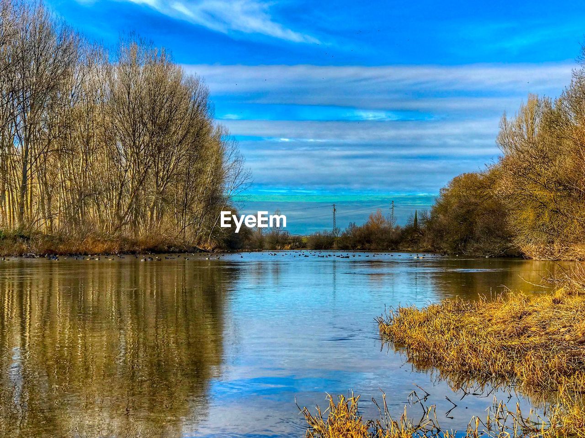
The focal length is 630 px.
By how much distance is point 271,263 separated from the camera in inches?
1642

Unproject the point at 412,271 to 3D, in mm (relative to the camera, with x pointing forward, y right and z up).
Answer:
(30422, 5783, -2554)

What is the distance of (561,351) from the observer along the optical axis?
820 centimetres

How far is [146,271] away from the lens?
92.6ft

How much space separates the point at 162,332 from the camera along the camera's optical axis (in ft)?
36.2

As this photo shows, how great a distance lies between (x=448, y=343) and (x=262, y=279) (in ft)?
53.0

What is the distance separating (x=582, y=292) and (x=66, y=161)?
45069 millimetres

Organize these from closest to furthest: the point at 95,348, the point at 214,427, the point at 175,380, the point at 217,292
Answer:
1. the point at 214,427
2. the point at 175,380
3. the point at 95,348
4. the point at 217,292

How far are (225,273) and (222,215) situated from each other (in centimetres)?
3814

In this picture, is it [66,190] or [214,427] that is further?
[66,190]

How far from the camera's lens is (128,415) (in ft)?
19.5

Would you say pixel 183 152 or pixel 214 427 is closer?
pixel 214 427

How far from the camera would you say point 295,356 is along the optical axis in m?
9.09

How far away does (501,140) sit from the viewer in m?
51.5

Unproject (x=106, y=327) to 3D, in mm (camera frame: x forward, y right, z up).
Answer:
(11445, -3390, -1984)

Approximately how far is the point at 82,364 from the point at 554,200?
11264 mm

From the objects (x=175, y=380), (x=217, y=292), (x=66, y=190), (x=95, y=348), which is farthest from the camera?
(x=66, y=190)

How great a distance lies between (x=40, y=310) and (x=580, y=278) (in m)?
11.2

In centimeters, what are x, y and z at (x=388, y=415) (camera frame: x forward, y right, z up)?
(551, 84, -172)

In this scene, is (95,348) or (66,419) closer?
(66,419)

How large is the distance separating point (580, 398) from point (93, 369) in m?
5.71

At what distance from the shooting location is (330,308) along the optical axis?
15.0 meters

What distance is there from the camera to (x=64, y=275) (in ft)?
80.5
